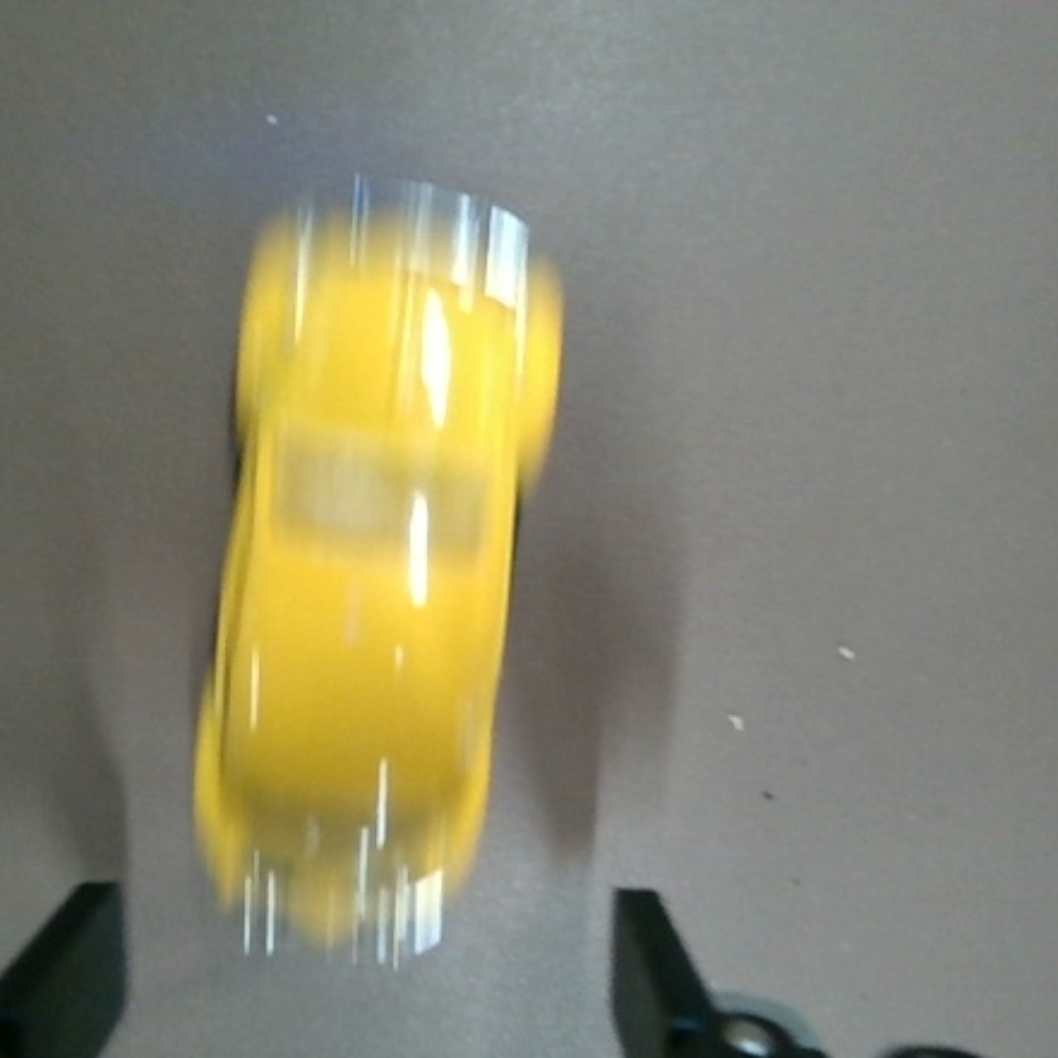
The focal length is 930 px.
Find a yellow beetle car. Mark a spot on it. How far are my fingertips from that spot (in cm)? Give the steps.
Where the fingertips would meet: pixel (376, 917), depth ≈ 16.4 cm
Yellow beetle car: pixel (375, 615), depth ≈ 11.9 cm
Ahead = object depth - fingertip depth = 11.9 - 16.4 = -4.5 cm
Right of the fingertips ≈ 0.3 cm
Down from the fingertips ≈ -5.5 cm
Total distance = √(ahead² + right² + down²) = √((-4.5)² + 0.3² + (-5.5)²) = 7.1 cm
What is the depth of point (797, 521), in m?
0.160
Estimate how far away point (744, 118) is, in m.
0.149
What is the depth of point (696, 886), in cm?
17.0
